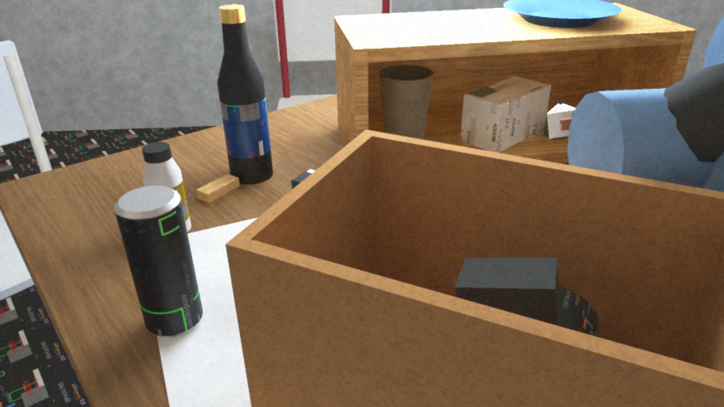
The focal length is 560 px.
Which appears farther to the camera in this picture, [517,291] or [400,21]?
[400,21]

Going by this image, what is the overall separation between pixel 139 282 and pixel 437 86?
0.619 m

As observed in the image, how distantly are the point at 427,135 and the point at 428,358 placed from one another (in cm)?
60.1

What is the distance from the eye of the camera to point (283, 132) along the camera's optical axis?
942 millimetres

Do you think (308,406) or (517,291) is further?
(308,406)

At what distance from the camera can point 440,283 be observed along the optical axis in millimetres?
529

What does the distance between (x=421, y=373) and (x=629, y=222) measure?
0.212 meters

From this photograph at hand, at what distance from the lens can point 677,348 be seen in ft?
1.483

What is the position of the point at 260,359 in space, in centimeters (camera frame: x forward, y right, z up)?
(38.5, -6.9, -10.7)

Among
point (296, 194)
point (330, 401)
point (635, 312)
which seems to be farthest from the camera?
point (635, 312)

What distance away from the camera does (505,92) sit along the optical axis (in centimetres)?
82.6

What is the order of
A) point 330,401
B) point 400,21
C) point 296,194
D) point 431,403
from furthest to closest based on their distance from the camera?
point 400,21 > point 296,194 > point 330,401 > point 431,403

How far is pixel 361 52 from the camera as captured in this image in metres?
0.697

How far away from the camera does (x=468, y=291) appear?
0.352 metres

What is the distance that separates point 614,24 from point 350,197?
1.786 feet

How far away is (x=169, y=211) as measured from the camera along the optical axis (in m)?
0.461

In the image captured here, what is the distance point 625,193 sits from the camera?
0.414 metres

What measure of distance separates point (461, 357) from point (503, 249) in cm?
19.7

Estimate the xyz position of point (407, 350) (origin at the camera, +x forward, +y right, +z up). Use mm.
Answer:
(318, 26, -83)

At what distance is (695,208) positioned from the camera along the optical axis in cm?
39.7

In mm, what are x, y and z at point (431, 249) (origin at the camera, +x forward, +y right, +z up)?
(515, 64, -43)

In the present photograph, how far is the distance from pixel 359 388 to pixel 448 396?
0.198 feet
